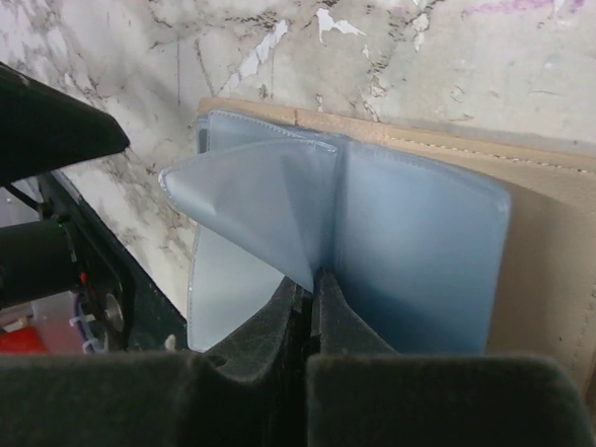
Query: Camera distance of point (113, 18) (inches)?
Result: 9.8 in.
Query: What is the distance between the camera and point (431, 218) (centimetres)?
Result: 10.9 cm.
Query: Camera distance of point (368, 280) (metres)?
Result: 0.129 m.
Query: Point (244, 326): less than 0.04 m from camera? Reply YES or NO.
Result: NO.
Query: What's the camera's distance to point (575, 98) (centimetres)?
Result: 8.6 cm.
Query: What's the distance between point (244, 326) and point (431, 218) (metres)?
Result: 0.053 m.
